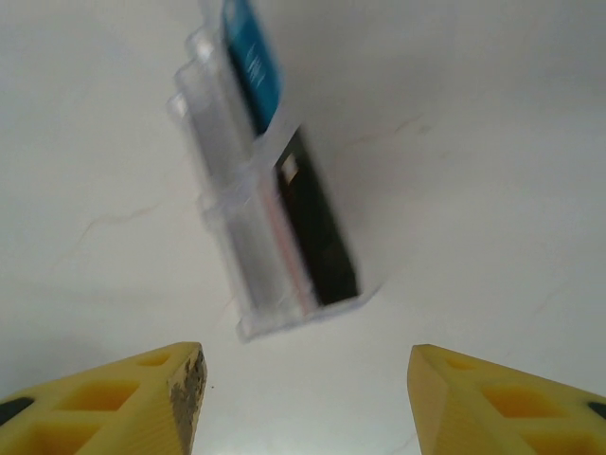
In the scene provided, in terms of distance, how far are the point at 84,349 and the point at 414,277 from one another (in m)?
0.29

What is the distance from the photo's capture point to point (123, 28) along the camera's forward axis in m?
0.36

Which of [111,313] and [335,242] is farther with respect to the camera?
[111,313]

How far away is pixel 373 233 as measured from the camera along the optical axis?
0.27 metres

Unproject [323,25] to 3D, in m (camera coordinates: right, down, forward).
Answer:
(0.018, -0.163, 0.298)

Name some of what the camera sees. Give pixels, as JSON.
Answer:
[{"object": "clear slotted rack", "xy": [251, 257]}]

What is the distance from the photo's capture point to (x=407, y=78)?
275 mm

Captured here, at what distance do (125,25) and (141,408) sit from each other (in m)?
0.40

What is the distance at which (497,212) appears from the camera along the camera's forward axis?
250 millimetres

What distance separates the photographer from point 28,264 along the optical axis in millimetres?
361

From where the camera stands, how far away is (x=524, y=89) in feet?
0.83

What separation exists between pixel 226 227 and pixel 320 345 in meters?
0.12

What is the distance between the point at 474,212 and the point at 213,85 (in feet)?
0.77

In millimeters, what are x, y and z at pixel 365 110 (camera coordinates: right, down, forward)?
(48, -89, 282)

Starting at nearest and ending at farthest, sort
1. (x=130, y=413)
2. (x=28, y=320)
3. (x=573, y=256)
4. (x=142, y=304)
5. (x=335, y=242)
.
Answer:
(x=130, y=413)
(x=335, y=242)
(x=573, y=256)
(x=142, y=304)
(x=28, y=320)

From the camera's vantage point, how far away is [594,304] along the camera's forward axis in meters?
0.23

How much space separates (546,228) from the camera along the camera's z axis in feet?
0.79

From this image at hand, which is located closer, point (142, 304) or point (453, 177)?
point (453, 177)
